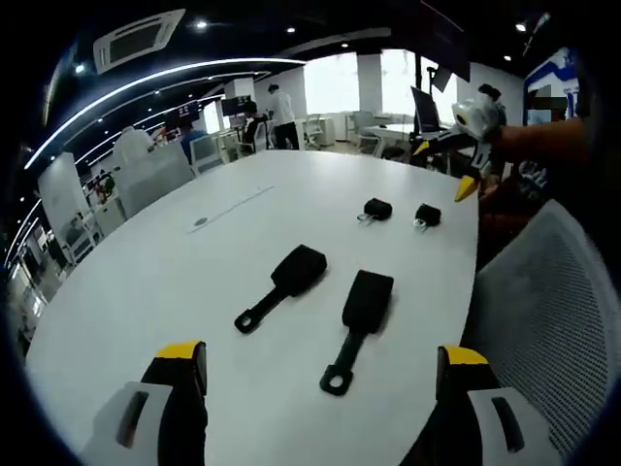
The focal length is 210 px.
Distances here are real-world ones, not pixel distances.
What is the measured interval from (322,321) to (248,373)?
0.332ft

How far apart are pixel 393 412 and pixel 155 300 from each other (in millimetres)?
356

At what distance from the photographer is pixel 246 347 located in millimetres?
199

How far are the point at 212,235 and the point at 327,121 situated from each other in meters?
4.248

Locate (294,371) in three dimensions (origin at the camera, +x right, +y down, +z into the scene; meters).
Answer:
(-0.025, 0.125, 0.179)

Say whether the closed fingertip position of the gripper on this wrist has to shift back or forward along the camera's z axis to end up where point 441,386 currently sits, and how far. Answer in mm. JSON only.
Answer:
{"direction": "back", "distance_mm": 52}

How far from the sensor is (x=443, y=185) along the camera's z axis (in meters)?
0.483

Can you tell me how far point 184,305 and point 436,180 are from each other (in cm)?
66.3

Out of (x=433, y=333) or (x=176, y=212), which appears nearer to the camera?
(x=433, y=333)

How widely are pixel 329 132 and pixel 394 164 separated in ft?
12.678

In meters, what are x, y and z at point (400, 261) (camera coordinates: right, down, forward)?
(0.118, 0.022, 0.283)

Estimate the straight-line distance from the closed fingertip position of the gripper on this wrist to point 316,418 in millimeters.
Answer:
102

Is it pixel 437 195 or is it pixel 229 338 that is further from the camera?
pixel 437 195

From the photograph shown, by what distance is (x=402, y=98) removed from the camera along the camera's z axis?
122.26 inches

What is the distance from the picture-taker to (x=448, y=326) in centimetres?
19.6

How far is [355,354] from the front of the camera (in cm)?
18.6

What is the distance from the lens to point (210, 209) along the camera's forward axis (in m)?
0.447

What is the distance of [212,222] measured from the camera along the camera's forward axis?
1.304 feet

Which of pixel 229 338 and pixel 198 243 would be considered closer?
pixel 229 338

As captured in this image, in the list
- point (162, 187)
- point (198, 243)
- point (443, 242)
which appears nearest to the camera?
point (443, 242)

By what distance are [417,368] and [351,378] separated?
70mm

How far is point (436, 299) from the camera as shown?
0.228 m

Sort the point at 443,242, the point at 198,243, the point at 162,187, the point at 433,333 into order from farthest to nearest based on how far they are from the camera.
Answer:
the point at 162,187 → the point at 198,243 → the point at 443,242 → the point at 433,333

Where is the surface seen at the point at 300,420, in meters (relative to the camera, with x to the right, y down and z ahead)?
(-0.018, 0.160, 0.138)

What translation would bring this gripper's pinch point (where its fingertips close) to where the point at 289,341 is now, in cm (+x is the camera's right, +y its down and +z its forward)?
(-3.6, 4.4, 9.0)

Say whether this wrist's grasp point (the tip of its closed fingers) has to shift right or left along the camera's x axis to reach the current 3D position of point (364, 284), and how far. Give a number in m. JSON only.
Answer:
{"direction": "right", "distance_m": 0.047}

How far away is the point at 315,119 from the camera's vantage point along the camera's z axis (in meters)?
3.633
